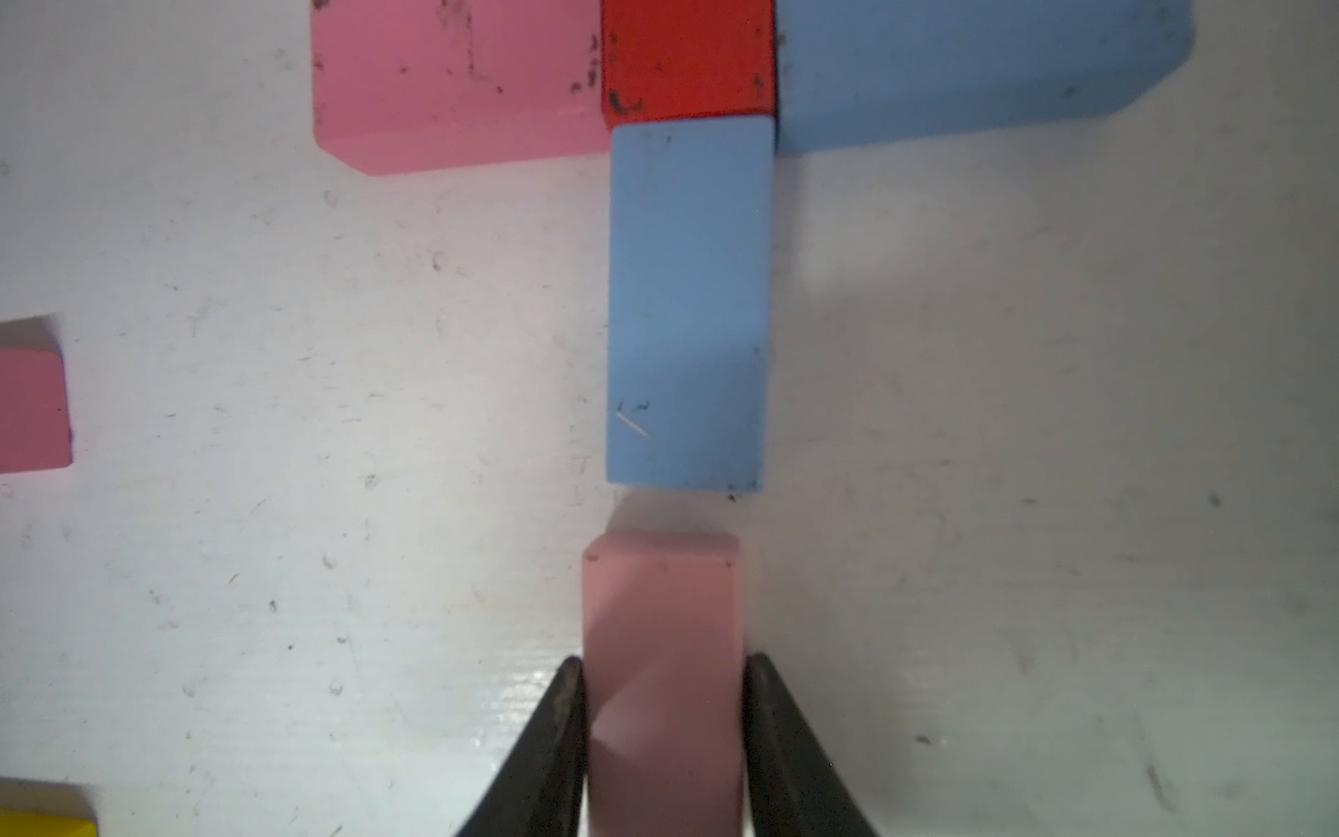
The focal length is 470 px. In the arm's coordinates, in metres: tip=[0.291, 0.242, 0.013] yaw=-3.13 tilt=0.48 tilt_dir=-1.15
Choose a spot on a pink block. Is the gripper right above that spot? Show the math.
Pink block: pixel (662, 617)
Where the gripper would land: (668, 681)
Gap right in the image: about 0.001 m
Gap up in the image: about 0.017 m
Image right, in the arm's axes = (cos(yaw), sin(yaw)) = (cos(-3.13), sin(-3.13)) = (-1.000, -0.012)
Image up, in the arm's axes = (-sin(yaw), cos(yaw)) = (0.012, -1.000)
Move = gap right * image right + gap up * image up = 0.001 * (-1.000, -0.012) + 0.017 * (0.012, -1.000) = (-0.001, -0.017) m
Target = tip + move = (0.291, 0.242) + (-0.001, -0.017) = (0.290, 0.225) m
Distance to move = sqrt((-0.001)^2 + (-0.017)^2) = 0.017 m
Lined up (within 0.02 m)? 0.017 < 0.02, so yes
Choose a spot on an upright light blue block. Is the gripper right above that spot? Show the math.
Upright light blue block: pixel (688, 303)
Where the gripper would land: (668, 681)
Gap right in the image: about 0.006 m
Gap up in the image: about 0.069 m
Image right, in the arm's axes = (cos(yaw), sin(yaw)) = (cos(-3.13), sin(-3.13)) = (-1.000, -0.012)
Image up, in the arm's axes = (-sin(yaw), cos(yaw)) = (0.012, -1.000)
Move = gap right * image right + gap up * image up = 0.006 * (-1.000, -0.012) + 0.069 * (0.012, -1.000) = (-0.005, -0.069) m
Target = tip + move = (0.291, 0.242) + (-0.005, -0.069) = (0.286, 0.173) m
Distance to move = sqrt((-0.005)^2 + (-0.069)^2) = 0.069 m
Lined up (within 0.02 m)? 0.069 >= 0.02, so no
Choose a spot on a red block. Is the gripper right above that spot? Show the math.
Red block: pixel (688, 59)
Where the gripper would land: (668, 681)
Gap right in the image: about 0.005 m
Gap up in the image: about 0.108 m
Image right, in the arm's axes = (cos(yaw), sin(yaw)) = (cos(-3.13), sin(-3.13)) = (-1.000, -0.012)
Image up, in the arm's axes = (-sin(yaw), cos(yaw)) = (0.012, -1.000)
Move = gap right * image right + gap up * image up = 0.005 * (-1.000, -0.012) + 0.108 * (0.012, -1.000) = (-0.004, -0.108) m
Target = tip + move = (0.291, 0.242) + (-0.004, -0.108) = (0.287, 0.134) m
Distance to move = sqrt((-0.004)^2 + (-0.108)^2) = 0.108 m
Lined up (within 0.02 m)? 0.108 >= 0.02, so no
